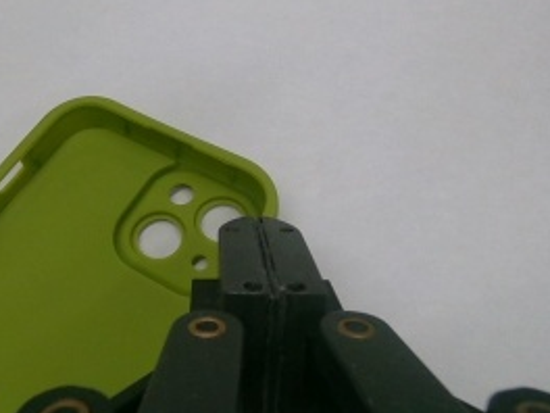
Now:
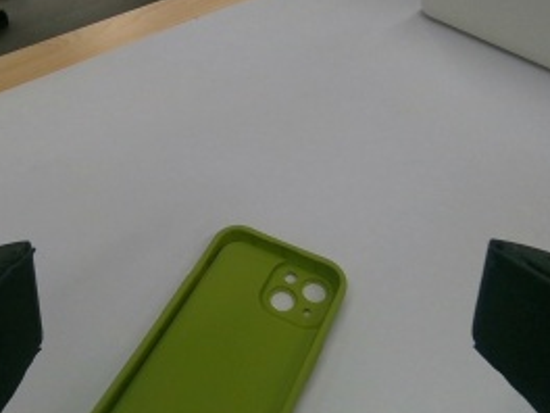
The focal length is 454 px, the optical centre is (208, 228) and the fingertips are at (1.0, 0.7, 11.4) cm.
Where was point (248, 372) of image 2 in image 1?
[77, 379]
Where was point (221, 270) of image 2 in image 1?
[57, 178]
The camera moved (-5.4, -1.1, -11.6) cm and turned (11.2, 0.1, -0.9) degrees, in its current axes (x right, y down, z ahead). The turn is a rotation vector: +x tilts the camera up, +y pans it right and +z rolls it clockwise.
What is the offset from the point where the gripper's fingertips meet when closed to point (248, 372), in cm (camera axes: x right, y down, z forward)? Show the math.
In image 1: (77, 379)
Lens distortion: small
Corrected for the turn = (77, 379) rotated by (-11.2, -0.1, 0.9) degrees = (61, 484)
Parallax in x = 61 - 248 = -187 px
Pixels from centre = 61 - 208 = -147 px
Depth = (focal length * move right - pixels from centre * move ahead) / parallax = (454 * (-5.4) - (-147) * (-11.6)) / (-187) = (-2451.6 - 1705.2) / (-187) = -4156.8 / (-187) = 22.2 cm
Right of the camera = (x - centre x) * depth / focal length = (248 - 208) * 22.2 / 454 = 2.0 cm
Down from the camera = (y - centre y) * depth / focal length = (372 - 228) * 22.2 / 454 = 7.0 cm
Offset = (right, down, depth) - fingertips = (2.0, 7.0, 22.2) - (1.0, 0.7, 11.4) = (1.0, 6.3, 10.8) cm
If I closed now, would that point be between the fingertips? no
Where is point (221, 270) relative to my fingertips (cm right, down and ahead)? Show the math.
In image 1: (57, 178)
Lens distortion: small
Corrected for the turn = (57, 178) rotated by (-11.2, -0.1, 0.9) degrees = (57, 265)
Parallax in x = 57 - 221 = -164 px
Pixels from centre = 57 - 208 = -151 px
Depth = (focal length * move right - pixels from centre * move ahead) / parallax = (454 * (-5.4) - (-151) * (-11.6)) / (-164) = (-2451.6 - 1751.6) / (-164) = -4203.2 / (-164) = 25.6 cm
Right of the camera = (x - centre x) * depth / focal length = (221 - 208) * 25.6 / 454 = 0.7 cm
Down from the camera = (y - centre y) * depth / focal length = (270 - 228) * 25.6 / 454 = 2.4 cm
Offset = (right, down, depth) - fingertips = (0.7, 2.4, 25.6) - (1.0, 0.7, 11.4) = (-0.3, 1.7, 14.2) cm
If I closed now, would that point be between the fingertips? no
